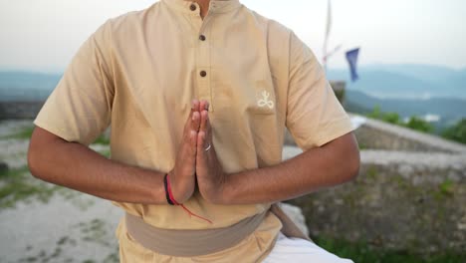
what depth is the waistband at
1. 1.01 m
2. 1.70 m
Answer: 1
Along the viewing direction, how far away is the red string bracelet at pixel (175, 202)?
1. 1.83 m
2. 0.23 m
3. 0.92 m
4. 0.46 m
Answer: 3
